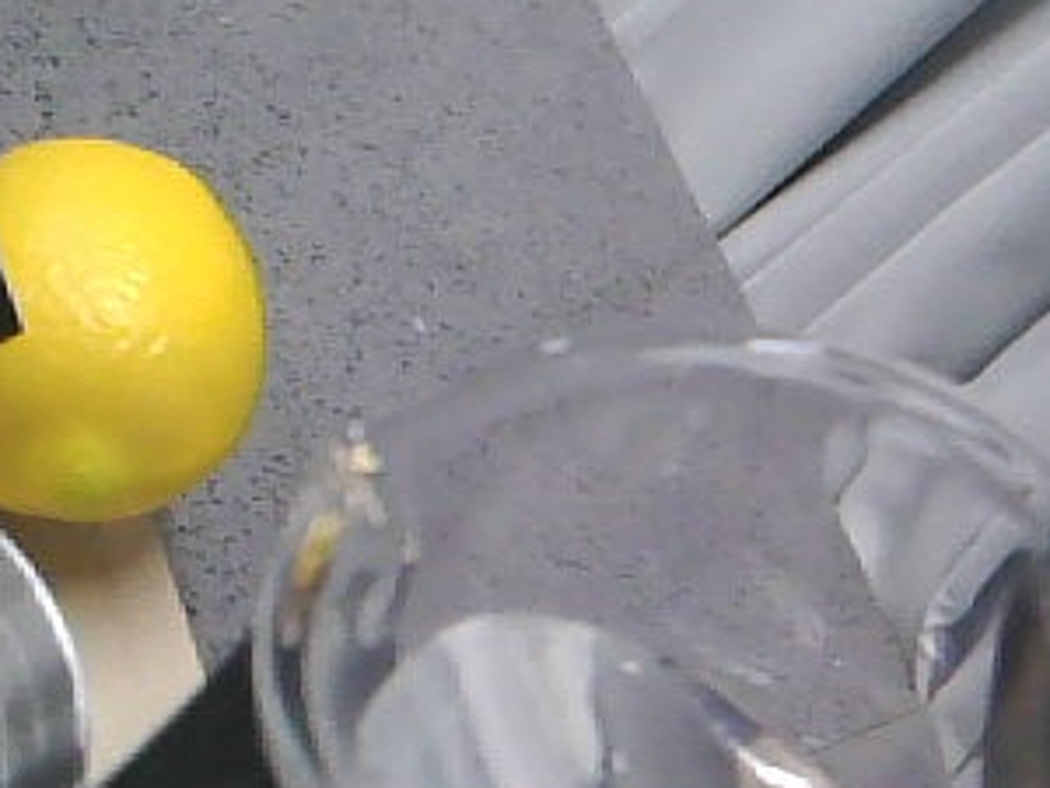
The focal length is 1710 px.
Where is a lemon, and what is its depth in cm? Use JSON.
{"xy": [89, 418], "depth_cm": 30.1}
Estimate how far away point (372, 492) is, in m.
0.105
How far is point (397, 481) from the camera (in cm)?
10.6
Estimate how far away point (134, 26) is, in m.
0.491
